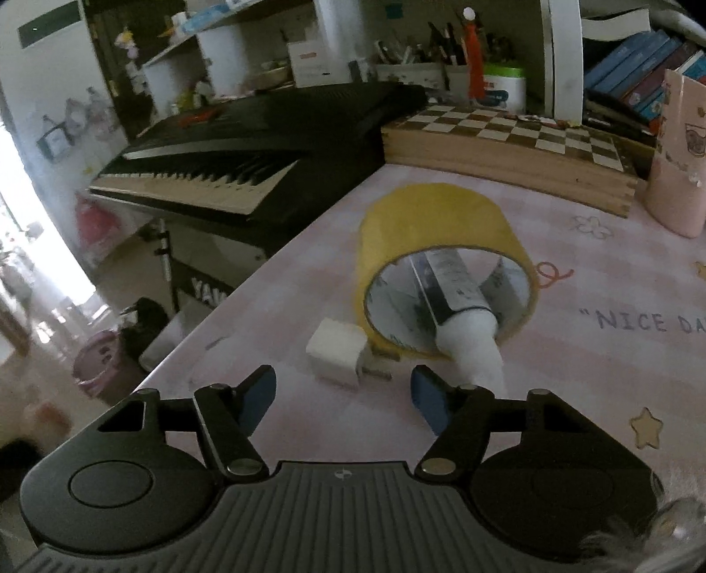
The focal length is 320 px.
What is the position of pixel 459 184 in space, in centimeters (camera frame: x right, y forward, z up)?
(11.9, 30.2, 10.7)

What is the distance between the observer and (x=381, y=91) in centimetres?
42.1

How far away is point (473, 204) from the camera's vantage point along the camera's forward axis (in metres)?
0.131

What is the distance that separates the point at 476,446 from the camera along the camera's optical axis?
0.203 ft

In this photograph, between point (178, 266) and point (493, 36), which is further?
point (178, 266)

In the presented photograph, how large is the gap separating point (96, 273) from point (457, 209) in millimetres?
2435

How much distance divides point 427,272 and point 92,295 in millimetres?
2284

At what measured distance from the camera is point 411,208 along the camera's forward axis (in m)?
0.135

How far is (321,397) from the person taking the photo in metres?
0.169

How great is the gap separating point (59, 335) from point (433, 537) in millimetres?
2302

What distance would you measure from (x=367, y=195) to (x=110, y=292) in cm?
197.6

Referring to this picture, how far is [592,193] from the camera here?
234 mm

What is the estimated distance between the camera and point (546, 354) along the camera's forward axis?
0.157 metres

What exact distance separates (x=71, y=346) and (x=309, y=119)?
1.882 m

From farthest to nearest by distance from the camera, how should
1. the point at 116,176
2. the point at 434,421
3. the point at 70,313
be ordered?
the point at 70,313 > the point at 116,176 > the point at 434,421

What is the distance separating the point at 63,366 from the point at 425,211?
79.27 inches

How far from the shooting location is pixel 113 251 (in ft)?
6.217

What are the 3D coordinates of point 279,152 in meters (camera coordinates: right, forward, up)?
(-0.081, 0.408, 0.187)

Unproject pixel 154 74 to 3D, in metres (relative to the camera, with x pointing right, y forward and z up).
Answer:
(-0.642, 0.819, 0.753)

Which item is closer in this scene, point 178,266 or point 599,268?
point 599,268

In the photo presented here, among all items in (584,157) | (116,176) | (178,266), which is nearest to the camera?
(584,157)

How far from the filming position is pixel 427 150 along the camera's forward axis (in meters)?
0.323

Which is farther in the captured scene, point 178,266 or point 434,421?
point 178,266
